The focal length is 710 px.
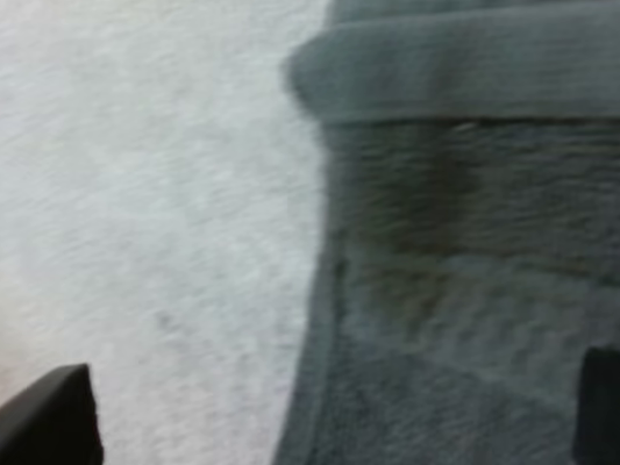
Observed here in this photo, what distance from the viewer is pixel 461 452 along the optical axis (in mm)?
171

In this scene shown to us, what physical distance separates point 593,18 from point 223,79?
95 mm

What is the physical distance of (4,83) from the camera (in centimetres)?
25.7

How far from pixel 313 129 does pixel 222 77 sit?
0.032 m

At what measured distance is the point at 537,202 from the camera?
14.2 centimetres

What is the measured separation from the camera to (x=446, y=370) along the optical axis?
168 mm

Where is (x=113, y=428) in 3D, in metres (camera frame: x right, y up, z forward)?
(-0.077, -0.077, 0.277)

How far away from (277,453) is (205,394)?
0.109 ft

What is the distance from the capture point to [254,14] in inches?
6.88

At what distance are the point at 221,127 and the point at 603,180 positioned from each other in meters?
0.101

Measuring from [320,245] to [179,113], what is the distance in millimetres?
58

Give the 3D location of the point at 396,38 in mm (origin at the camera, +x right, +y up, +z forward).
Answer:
(18, 41, 152)

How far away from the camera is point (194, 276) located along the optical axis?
0.220 metres

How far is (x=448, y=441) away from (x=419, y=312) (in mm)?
33

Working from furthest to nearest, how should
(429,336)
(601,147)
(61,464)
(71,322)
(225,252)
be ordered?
(71,322), (225,252), (429,336), (601,147), (61,464)

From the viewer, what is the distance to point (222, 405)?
229 mm

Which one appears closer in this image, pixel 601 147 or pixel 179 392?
pixel 601 147

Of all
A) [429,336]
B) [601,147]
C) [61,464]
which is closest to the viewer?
[61,464]

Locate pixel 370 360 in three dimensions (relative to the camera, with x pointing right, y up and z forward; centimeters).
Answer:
(1.6, -3.3, 18.2)

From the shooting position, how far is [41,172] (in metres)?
0.259

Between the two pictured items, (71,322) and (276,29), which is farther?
(71,322)

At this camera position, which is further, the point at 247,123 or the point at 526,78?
the point at 247,123

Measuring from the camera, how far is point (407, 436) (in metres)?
0.181
